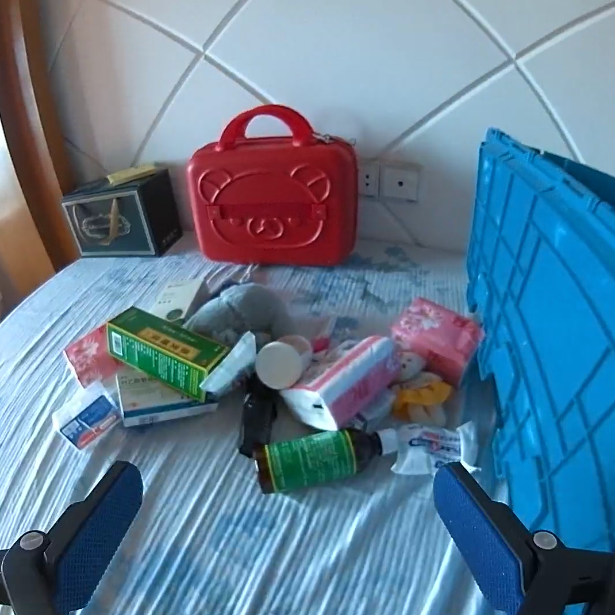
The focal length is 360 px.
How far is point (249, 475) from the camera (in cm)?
35.7
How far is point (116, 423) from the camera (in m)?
0.392
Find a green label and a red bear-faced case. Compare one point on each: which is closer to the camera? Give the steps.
Green label: pixel (322, 457), depth ≈ 32.5 cm
Red bear-faced case: pixel (268, 200), depth ≈ 52.3 cm
Comparison: 32.5 < 52.3
Answer: green label
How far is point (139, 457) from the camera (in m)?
0.365
